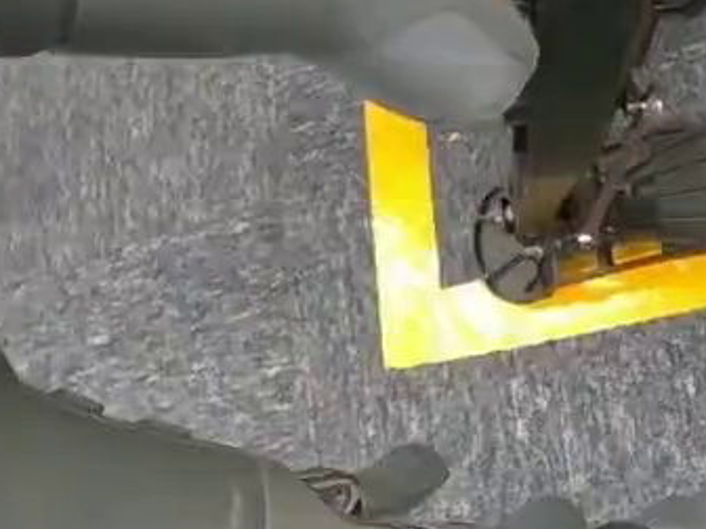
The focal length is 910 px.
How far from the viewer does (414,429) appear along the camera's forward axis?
2.583 feet

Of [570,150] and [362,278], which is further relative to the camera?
[362,278]

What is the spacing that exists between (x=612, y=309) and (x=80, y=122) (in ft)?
2.260

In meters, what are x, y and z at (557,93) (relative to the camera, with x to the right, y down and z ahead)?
(0.101, -0.085, 0.441)

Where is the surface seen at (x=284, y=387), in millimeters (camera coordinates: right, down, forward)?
(-60, 115, 879)

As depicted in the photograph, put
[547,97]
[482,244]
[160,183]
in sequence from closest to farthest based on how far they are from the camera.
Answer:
[547,97], [482,244], [160,183]

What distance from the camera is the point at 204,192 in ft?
3.246

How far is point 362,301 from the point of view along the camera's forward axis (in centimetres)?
84.6

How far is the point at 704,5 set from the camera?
705 mm

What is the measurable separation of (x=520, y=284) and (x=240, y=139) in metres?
0.373

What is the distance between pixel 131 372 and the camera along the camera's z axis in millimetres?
996

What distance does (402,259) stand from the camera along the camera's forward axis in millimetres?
830

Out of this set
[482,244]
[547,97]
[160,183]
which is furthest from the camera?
[160,183]

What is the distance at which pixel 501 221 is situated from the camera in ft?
2.338

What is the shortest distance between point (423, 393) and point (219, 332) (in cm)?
24.3

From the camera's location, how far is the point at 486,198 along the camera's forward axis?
76.3 centimetres

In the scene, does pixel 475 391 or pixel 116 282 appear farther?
pixel 116 282

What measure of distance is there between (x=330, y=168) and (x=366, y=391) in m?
0.220

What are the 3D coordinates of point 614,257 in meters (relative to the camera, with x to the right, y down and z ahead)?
(0.206, -0.006, 0.697)

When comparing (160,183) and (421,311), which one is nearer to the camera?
(421,311)

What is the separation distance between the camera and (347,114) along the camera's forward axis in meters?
0.901

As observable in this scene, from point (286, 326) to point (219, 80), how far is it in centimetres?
29.0

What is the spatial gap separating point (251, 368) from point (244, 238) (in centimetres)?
13.1
